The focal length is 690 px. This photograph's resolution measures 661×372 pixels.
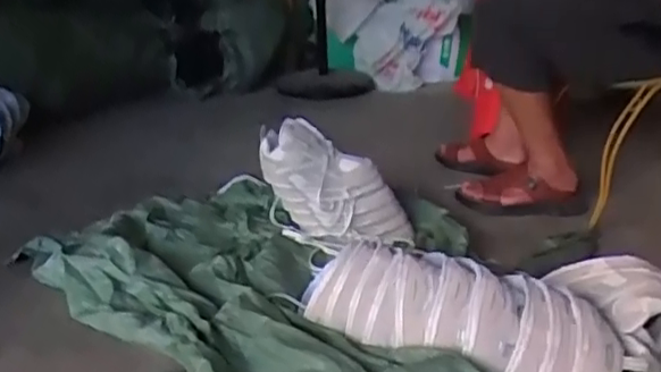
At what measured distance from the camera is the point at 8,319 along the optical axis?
117.2 cm

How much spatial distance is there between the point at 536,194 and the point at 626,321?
636mm

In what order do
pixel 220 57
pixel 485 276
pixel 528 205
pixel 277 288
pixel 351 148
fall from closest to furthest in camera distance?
pixel 485 276 < pixel 277 288 < pixel 528 205 < pixel 220 57 < pixel 351 148

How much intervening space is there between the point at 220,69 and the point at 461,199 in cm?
117.2

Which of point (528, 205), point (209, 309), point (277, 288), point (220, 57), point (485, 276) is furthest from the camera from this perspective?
point (220, 57)

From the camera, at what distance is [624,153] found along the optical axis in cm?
133.0

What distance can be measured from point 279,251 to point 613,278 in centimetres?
56.6

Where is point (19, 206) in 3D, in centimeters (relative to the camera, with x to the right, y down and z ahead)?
(-72.4, 4.9, 160.3)

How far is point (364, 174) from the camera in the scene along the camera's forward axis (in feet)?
4.323

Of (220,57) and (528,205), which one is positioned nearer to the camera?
(528,205)

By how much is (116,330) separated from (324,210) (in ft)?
1.520

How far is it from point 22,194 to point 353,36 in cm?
145.6

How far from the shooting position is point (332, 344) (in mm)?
859

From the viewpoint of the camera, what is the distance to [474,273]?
2.900 ft

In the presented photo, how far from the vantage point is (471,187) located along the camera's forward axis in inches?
63.15

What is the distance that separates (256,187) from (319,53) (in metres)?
1.256

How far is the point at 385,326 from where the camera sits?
2.911 ft

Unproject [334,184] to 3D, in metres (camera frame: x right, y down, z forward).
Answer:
(0.008, -0.003, 1.322)

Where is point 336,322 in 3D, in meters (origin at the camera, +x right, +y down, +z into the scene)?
(0.009, 0.188, 0.942)

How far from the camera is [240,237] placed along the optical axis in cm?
133.5

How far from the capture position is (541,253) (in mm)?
1357

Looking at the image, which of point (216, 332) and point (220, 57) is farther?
point (220, 57)

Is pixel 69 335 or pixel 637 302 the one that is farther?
pixel 69 335
